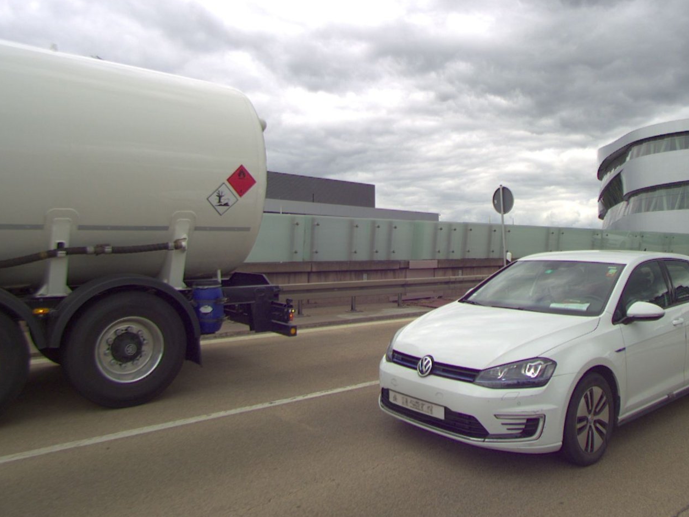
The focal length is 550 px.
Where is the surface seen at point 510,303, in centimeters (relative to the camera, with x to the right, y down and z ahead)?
(141, 37, 456)

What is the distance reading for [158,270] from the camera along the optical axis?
6.17 m

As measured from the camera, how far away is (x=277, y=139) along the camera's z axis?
6.31 m

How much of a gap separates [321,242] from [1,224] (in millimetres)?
7995

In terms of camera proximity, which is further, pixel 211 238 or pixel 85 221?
pixel 211 238

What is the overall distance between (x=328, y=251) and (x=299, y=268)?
0.85 metres

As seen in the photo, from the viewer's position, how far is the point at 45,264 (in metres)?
5.36

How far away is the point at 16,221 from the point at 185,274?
183cm

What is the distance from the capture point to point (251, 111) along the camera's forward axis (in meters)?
6.24

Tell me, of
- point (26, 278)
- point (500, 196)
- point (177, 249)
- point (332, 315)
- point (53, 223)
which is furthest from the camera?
point (500, 196)

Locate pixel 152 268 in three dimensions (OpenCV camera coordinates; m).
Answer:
(-2.05, 0.10, 6.09)

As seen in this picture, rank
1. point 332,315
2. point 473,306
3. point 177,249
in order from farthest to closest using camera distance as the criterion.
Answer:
1. point 332,315
2. point 177,249
3. point 473,306

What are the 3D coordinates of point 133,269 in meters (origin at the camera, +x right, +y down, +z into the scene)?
(-2.19, 0.10, 5.97)

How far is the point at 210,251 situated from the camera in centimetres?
626

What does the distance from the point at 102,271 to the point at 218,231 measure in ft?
3.91

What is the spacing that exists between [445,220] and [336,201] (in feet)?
214

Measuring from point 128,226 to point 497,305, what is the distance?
356cm

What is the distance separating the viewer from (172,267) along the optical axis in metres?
6.23

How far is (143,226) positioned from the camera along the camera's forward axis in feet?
18.3

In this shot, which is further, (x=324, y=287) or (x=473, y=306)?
(x=324, y=287)

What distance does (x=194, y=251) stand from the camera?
6.13 metres

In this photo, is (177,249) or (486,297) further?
(177,249)

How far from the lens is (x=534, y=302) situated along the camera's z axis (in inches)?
175
